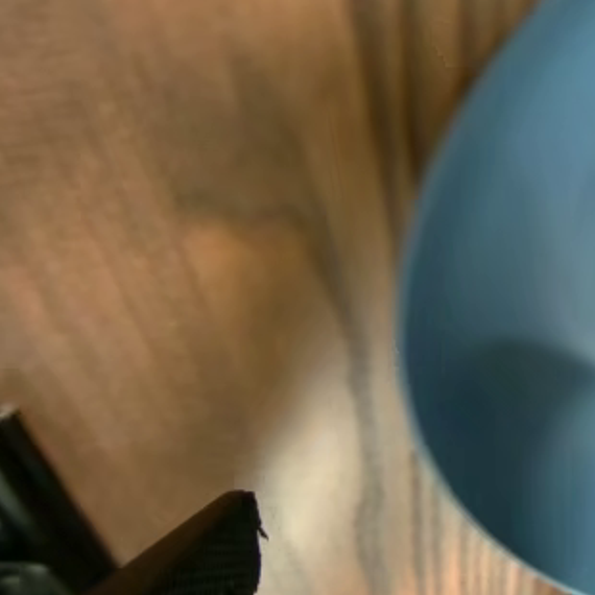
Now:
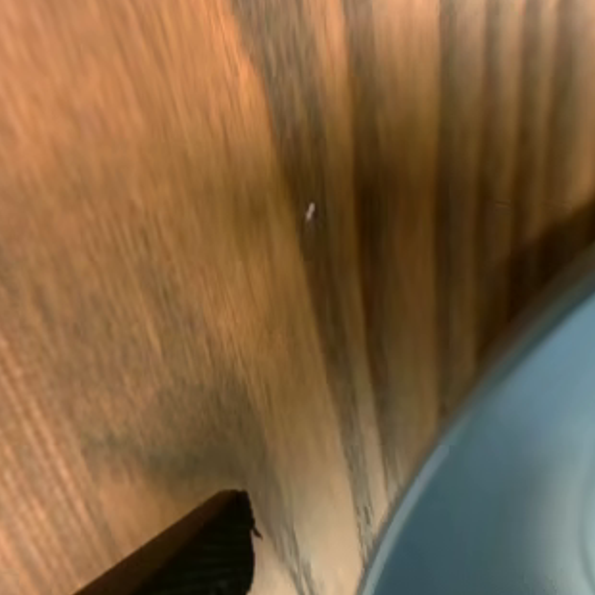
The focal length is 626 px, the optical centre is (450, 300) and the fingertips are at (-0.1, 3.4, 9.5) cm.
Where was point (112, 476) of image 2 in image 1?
[199, 226]
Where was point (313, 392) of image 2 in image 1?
[359, 148]
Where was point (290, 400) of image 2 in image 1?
[339, 154]
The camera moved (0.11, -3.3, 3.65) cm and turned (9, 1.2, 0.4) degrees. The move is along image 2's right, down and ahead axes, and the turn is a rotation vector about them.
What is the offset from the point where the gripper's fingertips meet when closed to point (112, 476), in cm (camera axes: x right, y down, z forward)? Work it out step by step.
Match in image 1: (199, 226)
Lens distortion: small
Corrected for the turn = (199, 226) rotated by (-9, -1.2, -0.4) degrees = (185, 326)
Disparity in y = 326 - 476 = -150 px
Pixels from centre = 326 - 300 = 26 px
Depth = (focal length * move down - pixels from centre * move ahead) / disparity = (626 * (-3.3) - 26 * 3.65) / (-150) = (-2065.8 - 94.9) / (-150) = -2160.7 / (-150) = 14.4 cm
Right of the camera = (x - centre x) * depth / focal length = (112 - 450) * 14.4 / 626 = -7.8 cm
Down from the camera = (y - centre y) * depth / focal length = (476 - 300) * 14.4 / 626 = 4.0 cm
From the fingertips = (right, down, depth) - fingertips = (-7.8, 4.0, 14.4) - (-0.1, 3.4, 9.5) = (-7.7, 0.6, 4.9) cm
Between the fingers? no
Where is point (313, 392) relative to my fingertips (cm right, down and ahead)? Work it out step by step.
Match in image 1: (359, 148)
Lens distortion: small
Corrected for the turn = (359, 148) rotated by (-9, -1.2, -0.4) degrees = (347, 249)
Disparity in y = 249 - 392 = -143 px
Pixels from centre = 249 - 300 = -51 px
Depth = (focal length * move down - pixels from centre * move ahead) / disparity = (626 * (-3.3) - (-51) * 3.65) / (-143) = (-2065.8 - (-186.15)) / (-143) = -1879.65 / (-143) = 13.1 cm
Right of the camera = (x - centre x) * depth / focal length = (313 - 450) * 13.1 / 626 = -2.9 cm
Down from the camera = (y - centre y) * depth / focal length = (392 - 300) * 13.1 / 626 = 1.9 cm
From the fingertips = (right, down, depth) - fingertips = (-2.9, 1.9, 13.1) - (-0.1, 3.4, 9.5) = (-2.8, -1.5, 3.6) cm
Between the fingers? no
